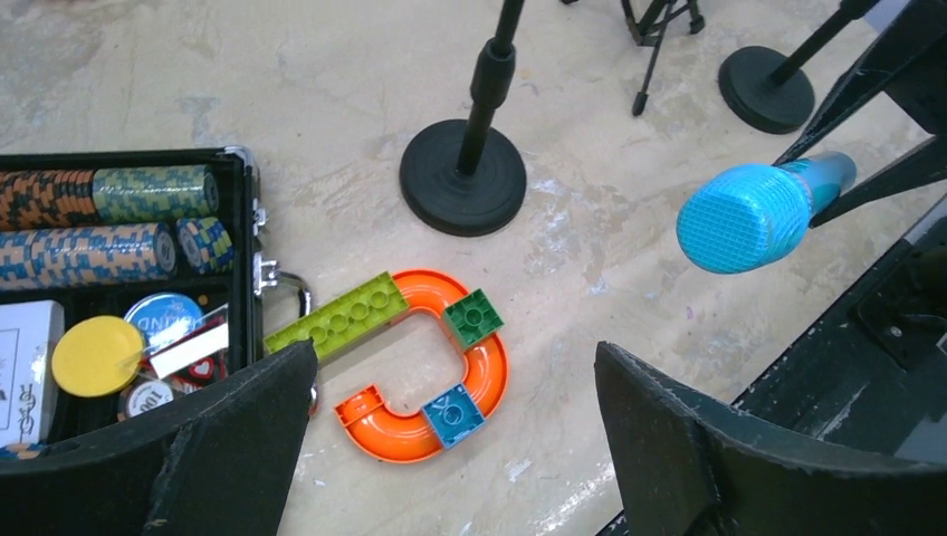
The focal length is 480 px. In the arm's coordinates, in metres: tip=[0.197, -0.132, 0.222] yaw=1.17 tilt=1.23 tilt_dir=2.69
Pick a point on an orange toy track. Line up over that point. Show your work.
Orange toy track: at (486, 374)
Where the gripper would land: (420, 411)
Error right in the picture ≈ 0.048 m
Error up in the picture ≈ 0.030 m
Picture right, in the arm's axes = (cos(yaw), sin(yaw)) = (cos(1.17), sin(1.17)) = (0.390, 0.921)
Picture up, in the arm's axes = (-sin(yaw), cos(yaw)) = (-0.921, 0.390)
Move = error right × picture right + error up × picture up = 0.048 × (0.390, 0.921) + 0.030 × (-0.921, 0.390) = (-0.009, 0.056) m
Goal = tip + move = (0.197, -0.132) + (-0.009, 0.056) = (0.188, -0.076) m
Distance to move = √((-0.009)² + 0.056²) = 0.057 m
Already lined up (within 0.02 m)? 0.057 ≥ 0.02, so no
